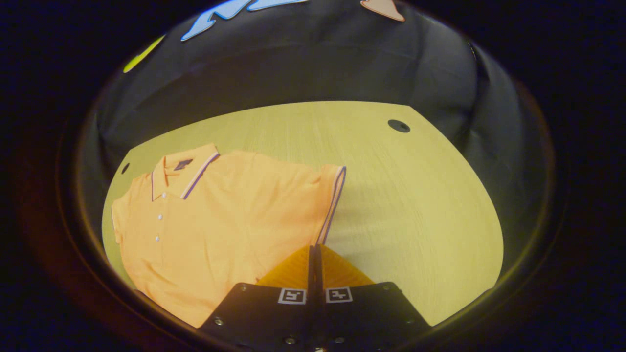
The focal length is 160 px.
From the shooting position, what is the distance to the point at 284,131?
0.953 ft

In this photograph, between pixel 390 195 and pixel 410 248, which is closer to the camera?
pixel 410 248

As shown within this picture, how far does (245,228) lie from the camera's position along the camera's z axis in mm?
161

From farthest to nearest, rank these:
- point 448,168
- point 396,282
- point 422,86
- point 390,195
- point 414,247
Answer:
point 422,86, point 448,168, point 390,195, point 414,247, point 396,282

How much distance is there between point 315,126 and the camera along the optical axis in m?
0.30

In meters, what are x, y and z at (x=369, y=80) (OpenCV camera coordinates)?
(0.157, -0.317, 0.337)

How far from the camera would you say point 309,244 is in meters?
0.15

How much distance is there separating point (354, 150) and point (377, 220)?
0.13 meters

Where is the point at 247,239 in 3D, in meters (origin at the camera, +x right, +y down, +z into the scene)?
(-0.074, 0.076, 0.152)

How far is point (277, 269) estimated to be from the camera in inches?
3.77

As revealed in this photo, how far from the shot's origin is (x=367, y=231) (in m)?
0.15

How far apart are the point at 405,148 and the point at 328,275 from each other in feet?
0.86

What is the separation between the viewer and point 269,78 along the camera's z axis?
31.7cm

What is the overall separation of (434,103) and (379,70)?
0.23m

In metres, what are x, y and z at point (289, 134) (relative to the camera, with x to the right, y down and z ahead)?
(-0.046, -0.097, 0.282)

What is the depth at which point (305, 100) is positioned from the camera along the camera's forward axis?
1.292 ft

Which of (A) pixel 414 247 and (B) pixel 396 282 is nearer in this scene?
(B) pixel 396 282

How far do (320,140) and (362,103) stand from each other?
0.24 m

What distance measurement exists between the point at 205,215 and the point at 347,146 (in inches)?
9.66

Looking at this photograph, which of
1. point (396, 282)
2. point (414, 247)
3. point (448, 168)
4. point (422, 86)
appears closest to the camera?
point (396, 282)

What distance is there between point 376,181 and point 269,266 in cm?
17.6

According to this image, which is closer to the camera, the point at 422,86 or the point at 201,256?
the point at 201,256

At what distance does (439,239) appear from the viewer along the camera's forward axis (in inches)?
5.27
